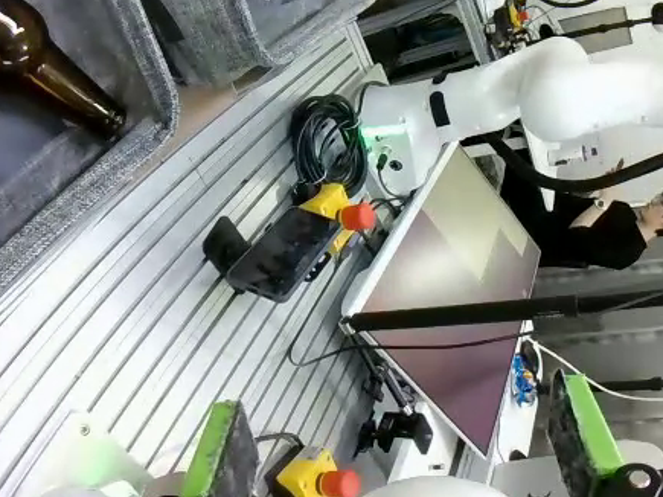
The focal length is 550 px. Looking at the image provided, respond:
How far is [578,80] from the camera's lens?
27.73 inches

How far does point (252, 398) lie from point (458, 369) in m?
0.40

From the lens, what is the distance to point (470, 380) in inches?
35.84

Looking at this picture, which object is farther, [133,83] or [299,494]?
[299,494]

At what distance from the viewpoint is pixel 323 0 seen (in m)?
0.58

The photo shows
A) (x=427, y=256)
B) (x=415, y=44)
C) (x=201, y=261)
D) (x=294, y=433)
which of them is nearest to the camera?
(x=201, y=261)

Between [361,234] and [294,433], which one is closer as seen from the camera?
[294,433]

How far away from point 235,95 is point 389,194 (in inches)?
20.59

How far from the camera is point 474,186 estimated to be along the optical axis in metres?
1.18

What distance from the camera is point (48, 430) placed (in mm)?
431

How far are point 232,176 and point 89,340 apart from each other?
11.13 inches

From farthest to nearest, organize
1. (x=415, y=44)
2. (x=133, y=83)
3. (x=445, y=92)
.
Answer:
1. (x=415, y=44)
2. (x=445, y=92)
3. (x=133, y=83)

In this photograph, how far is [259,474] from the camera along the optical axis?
0.64m

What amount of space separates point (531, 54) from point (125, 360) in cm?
71.9

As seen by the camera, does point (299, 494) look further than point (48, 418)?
Yes

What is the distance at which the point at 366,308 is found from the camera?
0.82 m

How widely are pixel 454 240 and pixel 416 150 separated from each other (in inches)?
8.75

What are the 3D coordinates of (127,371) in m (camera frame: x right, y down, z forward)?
(-0.205, 0.120, 0.516)

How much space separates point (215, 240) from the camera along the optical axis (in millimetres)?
637

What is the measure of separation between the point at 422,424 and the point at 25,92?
0.70 meters

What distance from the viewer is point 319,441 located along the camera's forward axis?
0.75 meters

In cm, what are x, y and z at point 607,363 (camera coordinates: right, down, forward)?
(159.7, 67.5, 288.9)

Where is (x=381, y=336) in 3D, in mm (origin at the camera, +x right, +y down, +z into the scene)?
(74, 131, 816)
